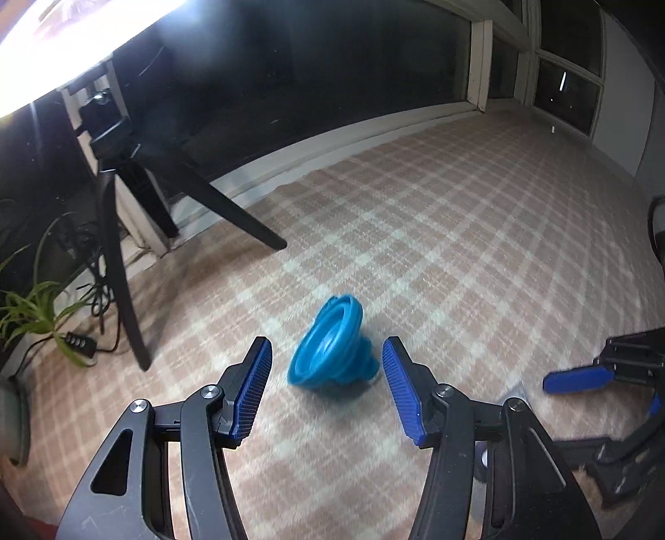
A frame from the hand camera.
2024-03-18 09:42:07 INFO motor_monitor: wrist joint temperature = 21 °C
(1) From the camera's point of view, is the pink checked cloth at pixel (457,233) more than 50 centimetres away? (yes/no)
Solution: No.
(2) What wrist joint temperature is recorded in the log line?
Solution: 21 °C
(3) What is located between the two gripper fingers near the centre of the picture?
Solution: It is a blue, funnel-shaped object with a round, open rim.
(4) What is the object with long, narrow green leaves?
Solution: A potted plant
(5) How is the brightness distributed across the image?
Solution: A bright light at the upper left is overexposed, while the windows behind appear dark.
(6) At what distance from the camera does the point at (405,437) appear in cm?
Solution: 12.9
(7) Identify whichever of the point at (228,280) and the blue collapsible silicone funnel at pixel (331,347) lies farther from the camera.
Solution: point at (228,280)
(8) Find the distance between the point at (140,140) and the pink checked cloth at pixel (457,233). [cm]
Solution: 28.5
